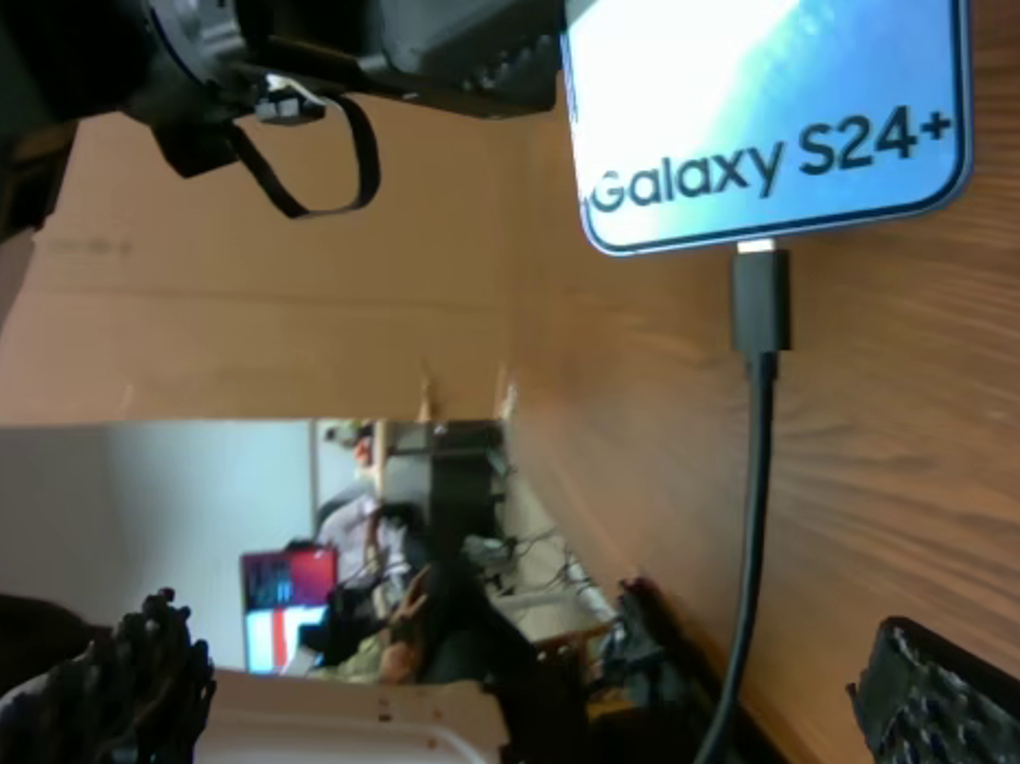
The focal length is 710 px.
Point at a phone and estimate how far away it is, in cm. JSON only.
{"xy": [773, 110], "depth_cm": 13.2}
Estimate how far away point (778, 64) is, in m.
0.130
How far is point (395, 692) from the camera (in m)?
0.374
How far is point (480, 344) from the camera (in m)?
0.914
